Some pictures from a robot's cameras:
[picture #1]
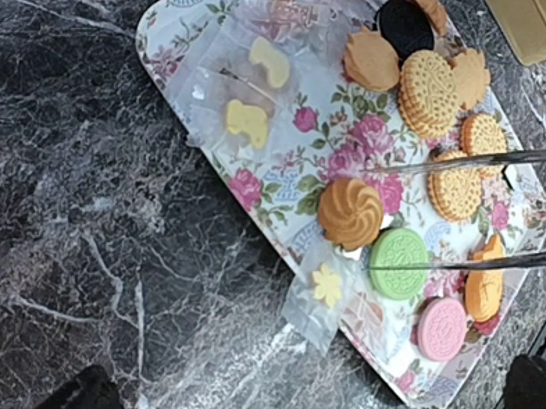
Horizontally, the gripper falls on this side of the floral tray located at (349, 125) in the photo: left
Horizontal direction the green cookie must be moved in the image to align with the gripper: left.
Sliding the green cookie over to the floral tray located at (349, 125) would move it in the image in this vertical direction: up.
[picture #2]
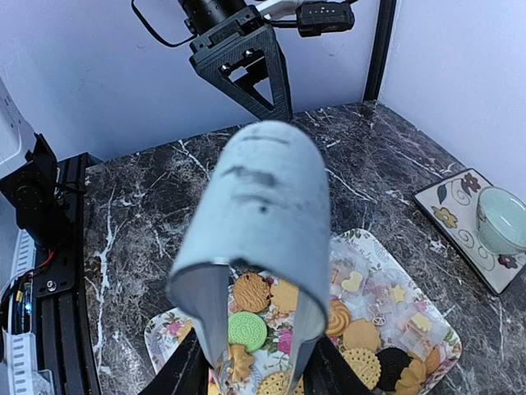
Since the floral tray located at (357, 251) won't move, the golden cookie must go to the right in the image to meet it.
